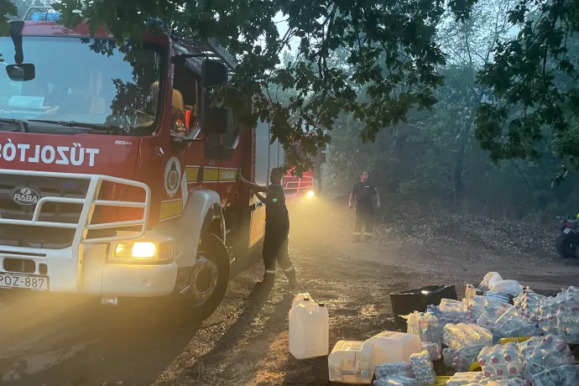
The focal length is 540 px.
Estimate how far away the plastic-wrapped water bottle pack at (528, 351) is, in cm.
346.7
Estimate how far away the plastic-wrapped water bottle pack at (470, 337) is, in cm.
405.1
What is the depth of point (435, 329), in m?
4.36
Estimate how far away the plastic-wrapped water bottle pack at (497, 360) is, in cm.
331.4
